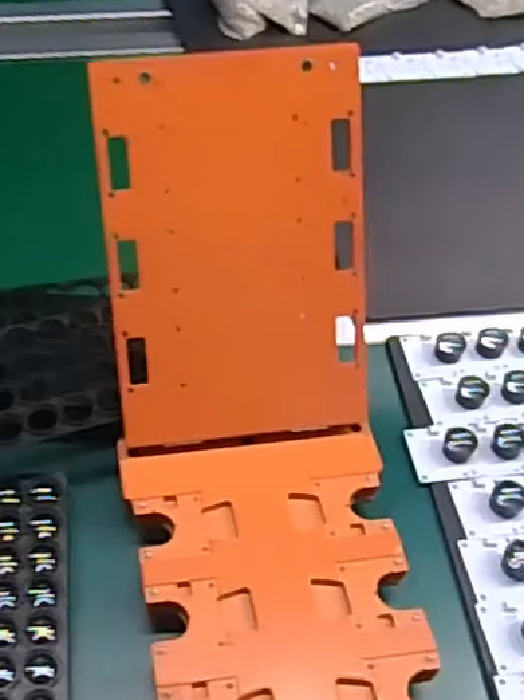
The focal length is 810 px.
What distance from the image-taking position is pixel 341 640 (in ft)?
1.52

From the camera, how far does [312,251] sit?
522mm

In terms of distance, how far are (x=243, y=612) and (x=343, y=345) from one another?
180mm

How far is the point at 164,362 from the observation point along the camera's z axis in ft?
1.70

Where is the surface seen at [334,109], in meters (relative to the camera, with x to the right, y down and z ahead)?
(0.041, -0.143, 0.511)

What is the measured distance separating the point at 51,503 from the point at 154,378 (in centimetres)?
10.7

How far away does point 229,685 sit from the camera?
43.9 centimetres

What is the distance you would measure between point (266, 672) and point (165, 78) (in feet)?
1.14

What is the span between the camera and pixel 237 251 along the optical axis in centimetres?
51.5

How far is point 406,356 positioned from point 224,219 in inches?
8.28

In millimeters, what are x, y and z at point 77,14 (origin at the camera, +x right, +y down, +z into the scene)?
(-225, -398, 987)

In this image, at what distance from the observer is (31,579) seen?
0.48 metres

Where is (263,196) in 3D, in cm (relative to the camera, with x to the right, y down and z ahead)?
(-0.1, -9.2, 51.1)

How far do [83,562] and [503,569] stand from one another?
272 millimetres

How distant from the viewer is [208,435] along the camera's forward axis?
531 mm

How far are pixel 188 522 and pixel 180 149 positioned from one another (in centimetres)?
22.8

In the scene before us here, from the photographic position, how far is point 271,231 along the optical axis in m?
0.52

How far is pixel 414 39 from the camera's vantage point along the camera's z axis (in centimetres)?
95.0
